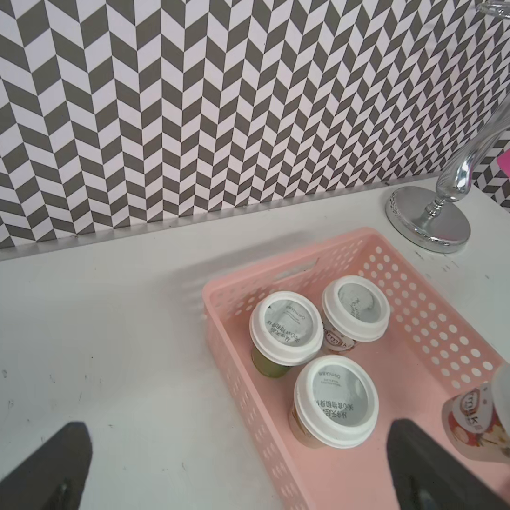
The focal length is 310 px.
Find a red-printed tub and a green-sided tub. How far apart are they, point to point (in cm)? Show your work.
Red-printed tub: at (356, 308), depth ≈ 34.3 cm
Green-sided tub: at (270, 364), depth ≈ 32.9 cm
Offset across the image ≈ 10.9 cm
Depth offset = 34.3 − 32.9 = 1.4 cm
Straight-line distance = √(offset across the image² + depth offset²) = √(10.9² + 1.4²) = 11.0 cm
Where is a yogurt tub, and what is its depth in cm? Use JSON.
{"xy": [470, 418], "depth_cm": 25.6}
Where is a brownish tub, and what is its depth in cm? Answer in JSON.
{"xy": [335, 401], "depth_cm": 27.3}
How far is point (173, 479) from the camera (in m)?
0.281
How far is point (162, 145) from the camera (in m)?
0.410
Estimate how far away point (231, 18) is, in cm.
33.5
